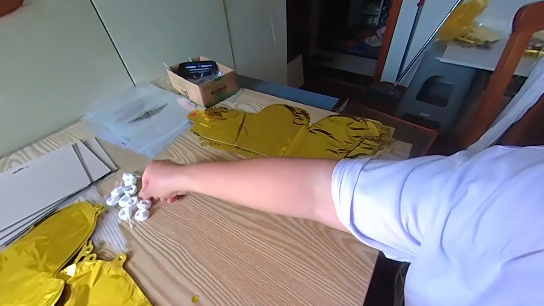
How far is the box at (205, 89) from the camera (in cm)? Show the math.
Edge pixels: (175, 89), (233, 69)
Real size ≈ 18.1 cm
Size in pixels = √((233 − 175)² + (89 − 69)²) = 61 px
Focal length ≈ 230 px
Depth = focal length × real size ÷ size in pixels = 230 × 18.1 ÷ 61 = 68.2 cm
